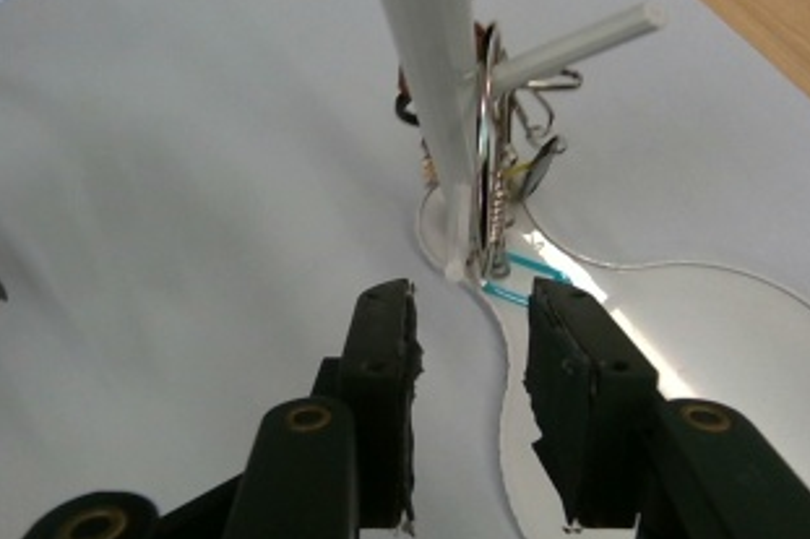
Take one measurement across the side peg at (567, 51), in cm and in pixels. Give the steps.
Real size ≈ 4.3 cm
Edges: (492, 83), (660, 13)
Size in the image = sqrt((660 - 492)^2 + (83 - 13)^2) = 182 px
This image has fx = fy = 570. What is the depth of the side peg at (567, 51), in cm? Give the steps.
Depth = focal length * real size / size in the image = 570 * 4.3 / 182 = 13.5 cm
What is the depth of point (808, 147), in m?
0.28
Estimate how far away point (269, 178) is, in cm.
32.0
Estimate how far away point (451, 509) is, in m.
0.27
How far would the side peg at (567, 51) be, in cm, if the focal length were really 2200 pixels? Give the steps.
Depth = focal length * real size / size in the image = 2200 * 4.3 / 182 = 52.0 cm
